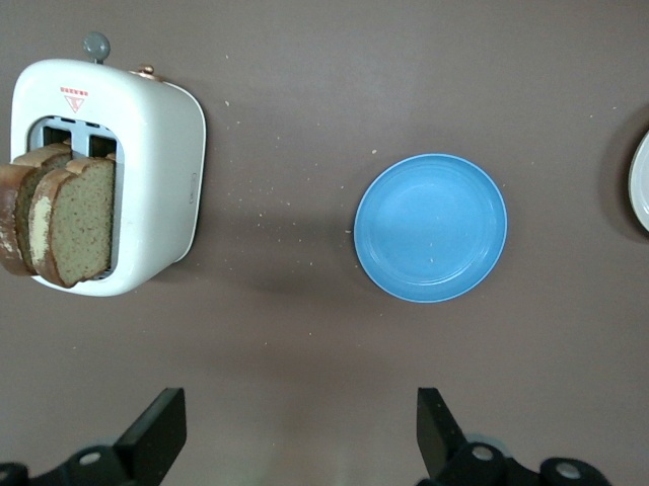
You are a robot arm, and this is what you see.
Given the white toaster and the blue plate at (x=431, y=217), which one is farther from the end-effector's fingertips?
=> the blue plate
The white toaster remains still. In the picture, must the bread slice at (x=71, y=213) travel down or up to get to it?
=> up
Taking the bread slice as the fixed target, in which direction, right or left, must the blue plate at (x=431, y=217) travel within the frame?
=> left
